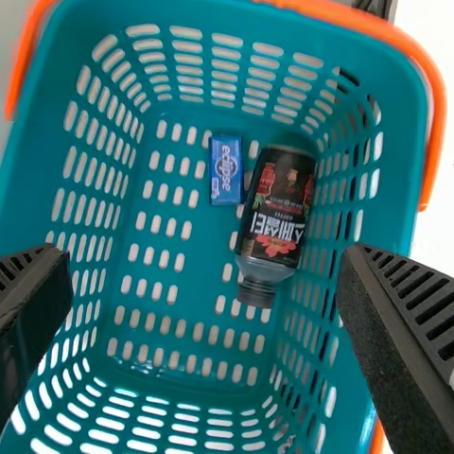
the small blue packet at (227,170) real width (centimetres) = 3.6
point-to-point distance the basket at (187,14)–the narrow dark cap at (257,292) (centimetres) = 25.3
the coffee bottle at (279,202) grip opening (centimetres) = 6.3
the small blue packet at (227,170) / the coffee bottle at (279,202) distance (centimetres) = 7.5
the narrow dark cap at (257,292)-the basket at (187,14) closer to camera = basket
